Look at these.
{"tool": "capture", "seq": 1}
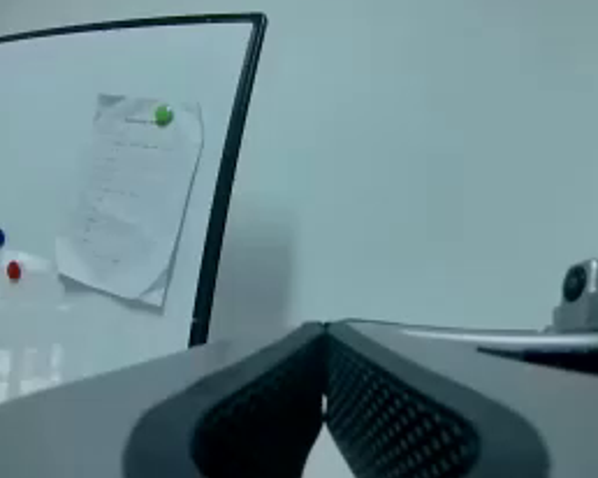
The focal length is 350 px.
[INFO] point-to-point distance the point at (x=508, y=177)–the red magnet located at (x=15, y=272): 42.2 inches
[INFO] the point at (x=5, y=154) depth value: 21.8 inches
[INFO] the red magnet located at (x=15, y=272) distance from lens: 20.3 inches
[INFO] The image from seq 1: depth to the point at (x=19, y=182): 21.1 inches
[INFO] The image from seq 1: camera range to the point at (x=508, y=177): 31.5 inches
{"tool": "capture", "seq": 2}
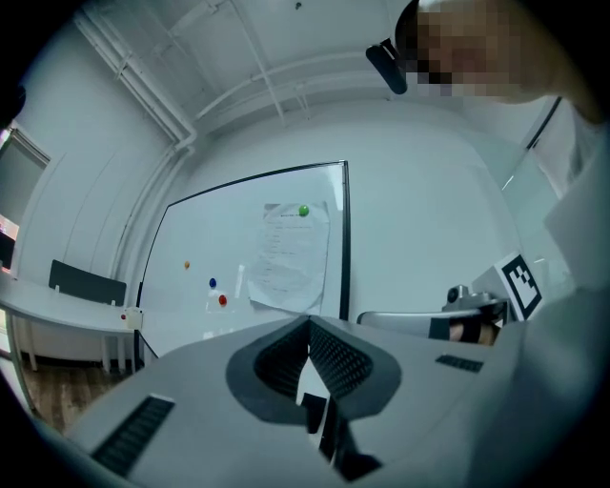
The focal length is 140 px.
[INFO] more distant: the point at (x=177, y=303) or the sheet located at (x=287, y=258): the point at (x=177, y=303)
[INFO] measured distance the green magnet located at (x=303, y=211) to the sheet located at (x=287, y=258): 5.8 inches
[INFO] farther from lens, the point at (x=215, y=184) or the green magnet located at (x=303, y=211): the point at (x=215, y=184)
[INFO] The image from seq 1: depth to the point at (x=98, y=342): 18.8 inches
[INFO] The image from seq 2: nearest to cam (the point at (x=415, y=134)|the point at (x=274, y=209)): the point at (x=274, y=209)
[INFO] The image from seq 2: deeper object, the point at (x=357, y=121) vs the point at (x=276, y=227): the point at (x=357, y=121)
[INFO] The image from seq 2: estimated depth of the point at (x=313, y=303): 12.6 inches
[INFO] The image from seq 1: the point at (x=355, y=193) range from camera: 33.5 inches
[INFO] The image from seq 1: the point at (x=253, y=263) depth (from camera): 34.2 inches
